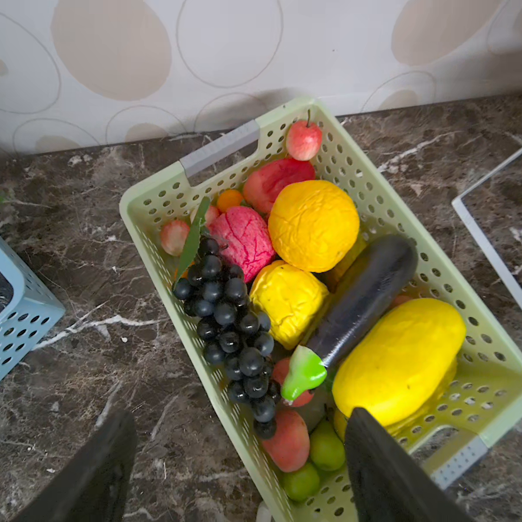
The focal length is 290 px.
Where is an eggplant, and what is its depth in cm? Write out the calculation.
Position in the image: (383, 269)
Endpoints: (282, 396), (406, 239)
Size in pixels = √((406 - 282)² + (396 - 239)²) = 200 px
Actual size ≈ 15.8 cm
Distance from the camera = focal length × actual size / size in pixels = 290 × 15.8 / 200 = 22.9 cm
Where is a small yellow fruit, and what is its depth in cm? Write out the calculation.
Position in the image: (313, 220)
Endpoints: (274, 203), (351, 246)
Size in pixels = √((351 - 274)² + (246 - 203)²) = 88 px
Actual size ≈ 7.0 cm
Distance from the camera = focal length × actual size / size in pixels = 290 × 7.0 / 88 = 23.1 cm
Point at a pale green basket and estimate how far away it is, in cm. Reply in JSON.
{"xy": [490, 396], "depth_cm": 22.6}
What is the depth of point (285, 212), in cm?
23.4
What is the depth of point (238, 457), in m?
0.269
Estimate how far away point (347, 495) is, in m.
0.220
